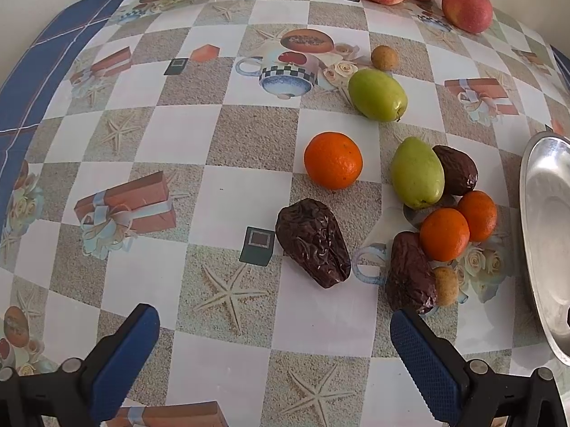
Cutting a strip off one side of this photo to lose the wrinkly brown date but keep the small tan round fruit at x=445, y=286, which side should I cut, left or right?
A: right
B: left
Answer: B: left
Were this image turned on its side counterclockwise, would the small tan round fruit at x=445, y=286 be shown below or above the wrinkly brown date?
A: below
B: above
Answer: B: above
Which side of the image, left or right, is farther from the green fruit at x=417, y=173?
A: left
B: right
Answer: A: left
